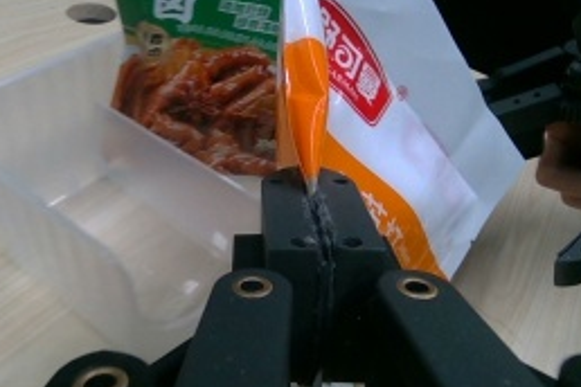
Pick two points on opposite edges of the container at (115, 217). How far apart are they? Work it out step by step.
True size ≈ 10.0 cm
Opposite edges: (20, 266), (159, 138)
Size in pixels = √((159 − 20)² + (266 − 138)²) = 189 px
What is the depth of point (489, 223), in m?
0.37
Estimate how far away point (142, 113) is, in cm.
30.9
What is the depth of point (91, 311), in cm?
23.8
